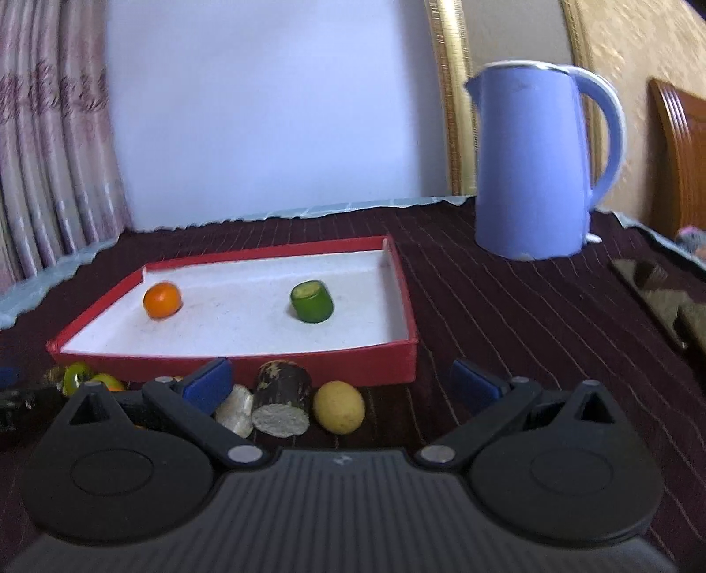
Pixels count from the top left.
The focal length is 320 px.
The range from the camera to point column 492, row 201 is 0.351 meters.
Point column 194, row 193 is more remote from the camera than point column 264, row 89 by 0.200 meters.
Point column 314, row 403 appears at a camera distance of 0.170 meters.
